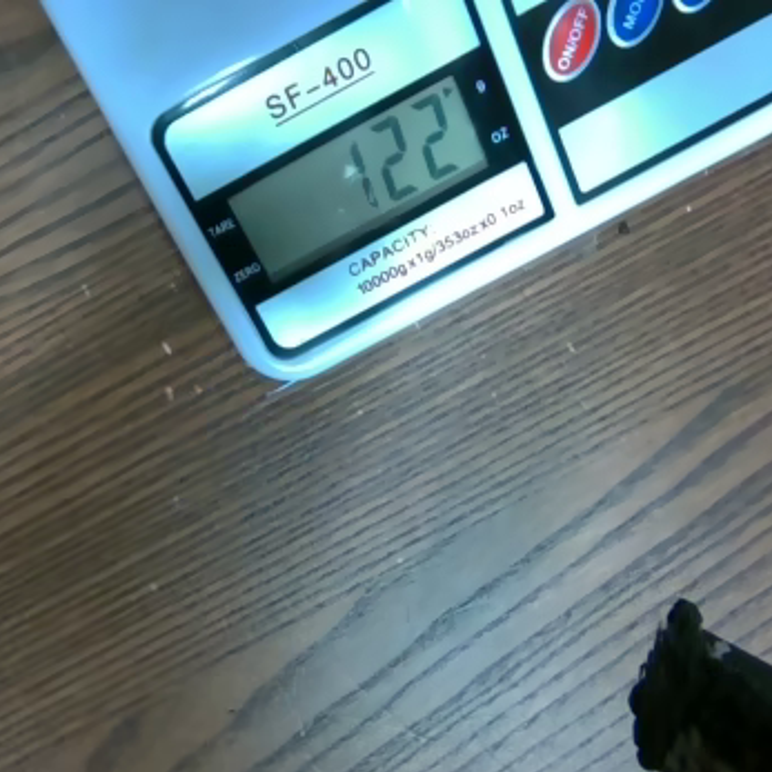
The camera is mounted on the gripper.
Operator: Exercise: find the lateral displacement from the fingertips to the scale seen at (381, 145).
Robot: Right by 1.4 cm
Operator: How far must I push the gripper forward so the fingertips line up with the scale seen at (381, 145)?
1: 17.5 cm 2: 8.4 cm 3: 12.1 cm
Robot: 2: 8.4 cm
